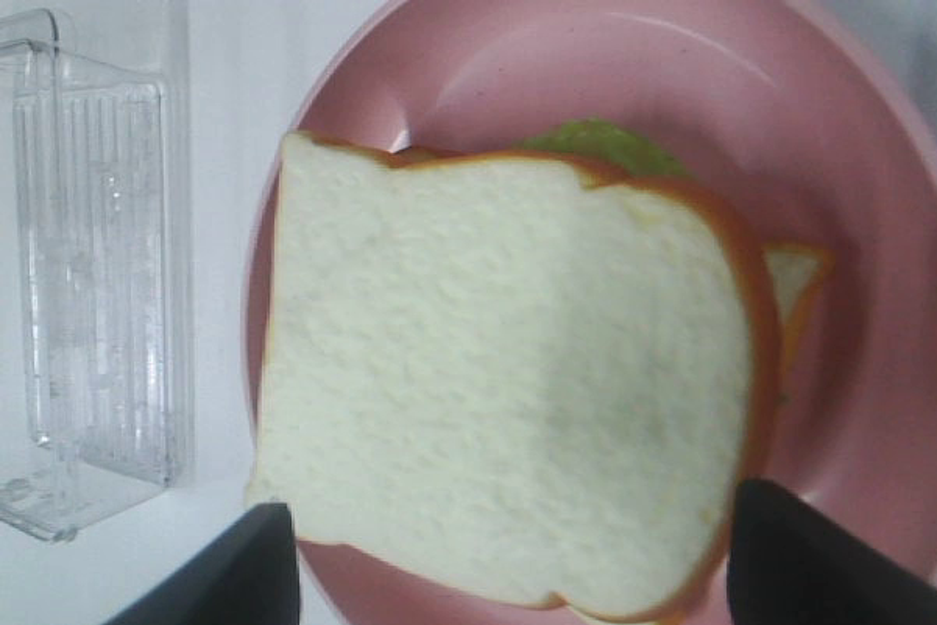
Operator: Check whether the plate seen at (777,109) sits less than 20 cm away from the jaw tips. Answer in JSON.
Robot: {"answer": true}
